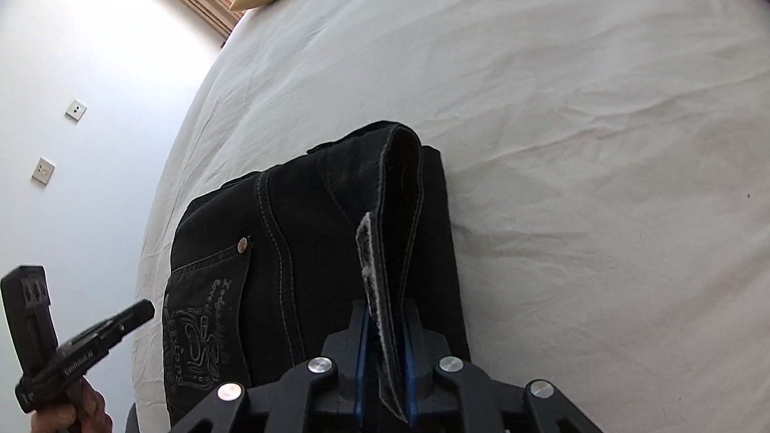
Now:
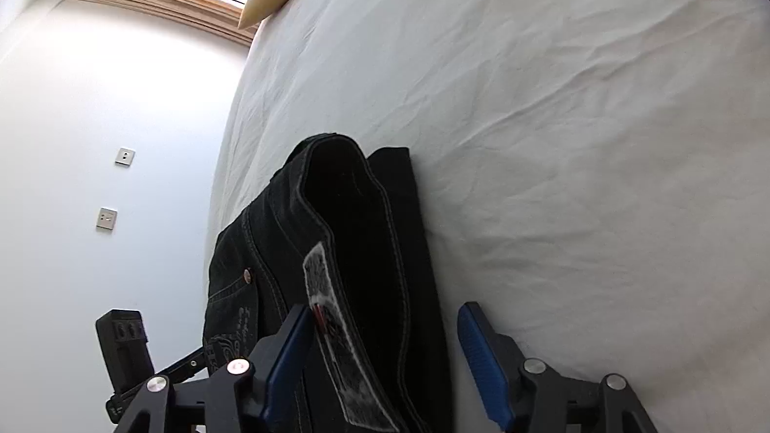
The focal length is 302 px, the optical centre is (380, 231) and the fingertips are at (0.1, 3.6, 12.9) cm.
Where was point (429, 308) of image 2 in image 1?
[453, 284]
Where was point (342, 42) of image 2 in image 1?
[360, 51]
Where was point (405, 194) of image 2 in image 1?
[441, 186]
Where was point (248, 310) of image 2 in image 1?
[228, 282]
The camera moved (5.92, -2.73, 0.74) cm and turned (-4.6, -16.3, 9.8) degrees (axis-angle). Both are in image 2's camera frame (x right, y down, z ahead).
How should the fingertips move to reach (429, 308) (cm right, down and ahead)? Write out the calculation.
Match in image 1: (453, 284)
Lens distortion: small
Without the rotation = (453, 284) rotated by (4.6, 16.3, -9.8) degrees = (559, 242)
Shift in x = 559 - 429 = 130 px
Pixels from centre = 559 - 380 = 179 px
Depth = (focal length * move right - pixels from centre * move ahead) / shift = (302 * 5.92 - 179 * 0.74) / 130 = (1787.84 - 132.46) / 130 = 1655.38 / 130 = 12.7 cm
Right of the camera ~ 2.2 cm
Down from the camera ~ 3.4 cm
From the fingertips = (right, down, depth) - fingertips = (2.2, 3.4, 12.7) - (0.1, 3.6, 12.9) = (2.1, -0.2, -0.2) cm
Is that point where the fingertips would close? maybe
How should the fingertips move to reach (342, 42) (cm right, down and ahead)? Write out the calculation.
Match in image 1: (360, 51)
Lens distortion: large, but it has little effect on this depth
Without the rotation = (360, 51) rotated by (4.6, 16.3, -9.8) degrees = (413, 14)
Shift in x = 413 - 342 = 71 px
Pixels from centre = 413 - 380 = 33 px
Depth = (focal length * move right - pixels from centre * move ahead) / shift = (302 * 5.92 - 33 * 0.74) / 71 = (1787.84 - 24.42) / 71 = 1763.42 / 71 = 24.8 cm
Right of the camera ~ -3.7 cm
Down from the camera ~ -18.2 cm
From the fingertips = (right, down, depth) - fingertips = (-3.7, -18.2, 24.8) - (0.1, 3.6, 12.9) = (-3.8, -21.8, 11.9) cm
Is that point where the fingertips would close? no
